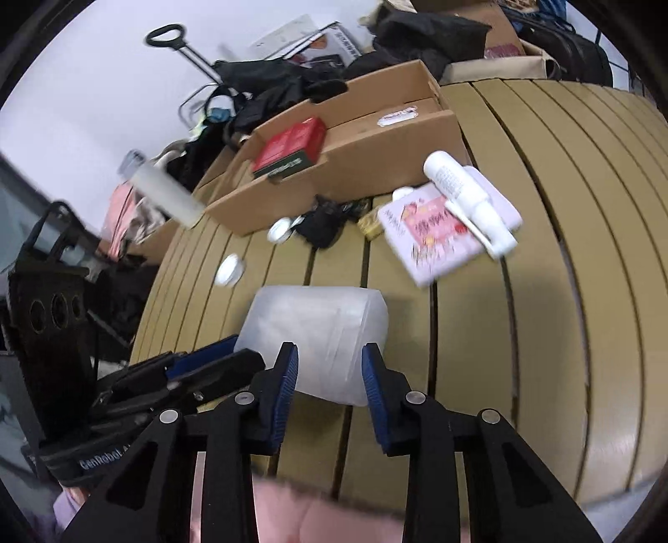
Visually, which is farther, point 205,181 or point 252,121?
point 205,181

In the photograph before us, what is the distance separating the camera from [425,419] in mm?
64

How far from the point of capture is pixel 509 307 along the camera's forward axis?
0.487 feet

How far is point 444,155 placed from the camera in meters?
0.17

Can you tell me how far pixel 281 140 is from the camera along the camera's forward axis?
36.3 centimetres

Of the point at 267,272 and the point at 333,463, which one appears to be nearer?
the point at 333,463

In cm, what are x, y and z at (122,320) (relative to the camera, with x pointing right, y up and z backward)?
(-71.4, -12.7, -66.3)

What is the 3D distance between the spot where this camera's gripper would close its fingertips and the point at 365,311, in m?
0.03

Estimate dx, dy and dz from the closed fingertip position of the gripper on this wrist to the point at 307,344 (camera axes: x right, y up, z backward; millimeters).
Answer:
(-13, 3, -9)

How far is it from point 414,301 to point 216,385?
147mm

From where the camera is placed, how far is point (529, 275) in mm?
145

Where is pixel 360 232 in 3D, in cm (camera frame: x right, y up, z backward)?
(3.0, 4.9, -24.3)

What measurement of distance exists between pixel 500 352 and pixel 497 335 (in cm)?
1.2

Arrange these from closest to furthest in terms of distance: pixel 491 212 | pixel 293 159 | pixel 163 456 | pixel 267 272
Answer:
pixel 163 456 → pixel 491 212 → pixel 267 272 → pixel 293 159

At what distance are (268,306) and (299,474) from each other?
0.453 ft

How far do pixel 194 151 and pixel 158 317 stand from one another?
19.33 inches

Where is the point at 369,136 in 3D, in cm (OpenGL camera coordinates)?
(3.4, 12.6, -19.3)

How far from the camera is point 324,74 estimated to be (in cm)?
59.1

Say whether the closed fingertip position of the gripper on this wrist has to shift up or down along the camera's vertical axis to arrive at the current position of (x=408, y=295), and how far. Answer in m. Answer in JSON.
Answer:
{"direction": "up", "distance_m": 0.027}

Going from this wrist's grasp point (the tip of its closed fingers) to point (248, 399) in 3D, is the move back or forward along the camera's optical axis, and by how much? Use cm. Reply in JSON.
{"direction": "back", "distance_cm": 5.4}

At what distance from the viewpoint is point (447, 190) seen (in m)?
0.17

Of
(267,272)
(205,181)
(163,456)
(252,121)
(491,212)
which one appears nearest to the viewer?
(163,456)

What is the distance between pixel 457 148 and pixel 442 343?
16.8 cm

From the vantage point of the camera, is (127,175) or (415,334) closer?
(415,334)

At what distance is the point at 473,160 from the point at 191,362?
31.0 cm

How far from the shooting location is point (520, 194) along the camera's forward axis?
0.17 metres

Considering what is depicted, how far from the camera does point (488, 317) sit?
0.15m
